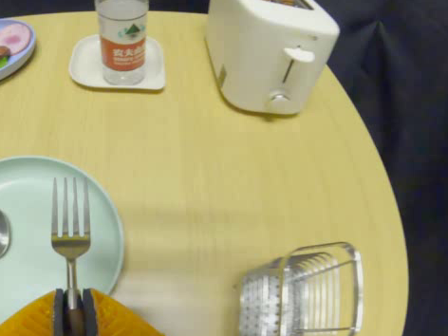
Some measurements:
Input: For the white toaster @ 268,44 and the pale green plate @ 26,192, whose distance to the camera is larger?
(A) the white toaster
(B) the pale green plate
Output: A
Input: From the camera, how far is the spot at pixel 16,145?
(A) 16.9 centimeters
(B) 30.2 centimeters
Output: B
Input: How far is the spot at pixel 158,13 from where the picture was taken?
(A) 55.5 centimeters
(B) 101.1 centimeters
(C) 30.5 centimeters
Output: A
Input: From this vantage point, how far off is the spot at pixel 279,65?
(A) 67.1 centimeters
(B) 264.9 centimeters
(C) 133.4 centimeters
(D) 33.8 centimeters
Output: D
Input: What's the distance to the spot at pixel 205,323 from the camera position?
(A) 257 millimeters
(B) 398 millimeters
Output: A
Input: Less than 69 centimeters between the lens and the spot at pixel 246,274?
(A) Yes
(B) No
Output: A
